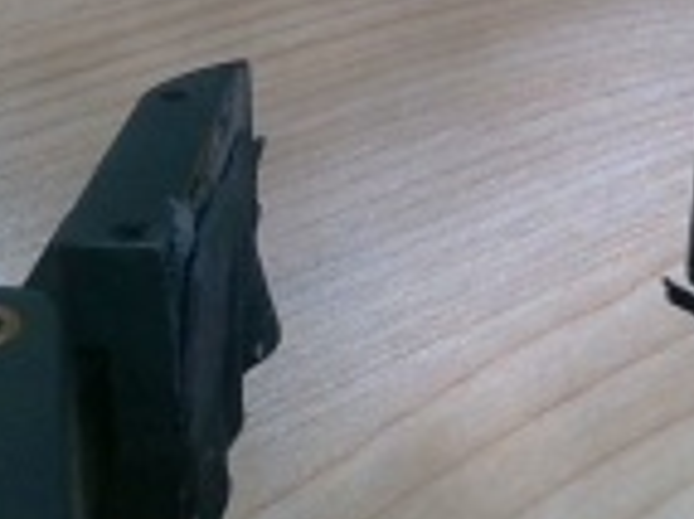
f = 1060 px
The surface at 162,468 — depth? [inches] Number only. 3.1
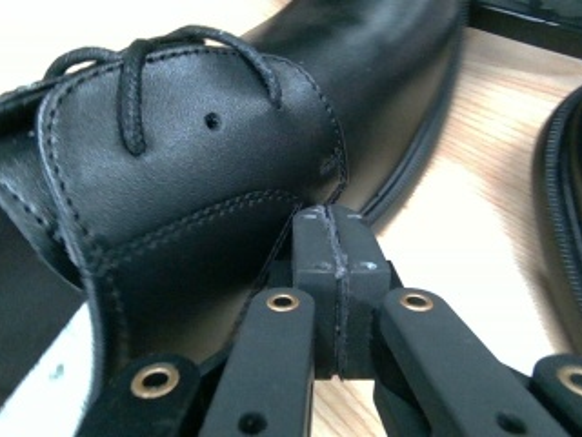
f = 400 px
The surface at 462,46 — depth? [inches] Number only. 7.2
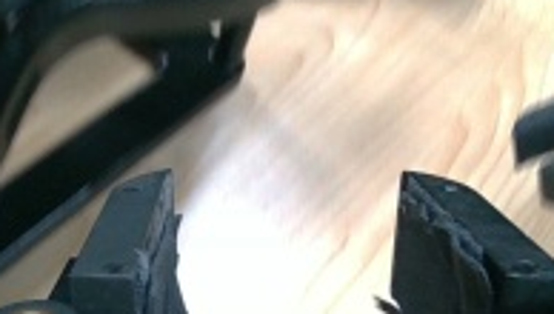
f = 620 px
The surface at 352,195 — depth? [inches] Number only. 13.3
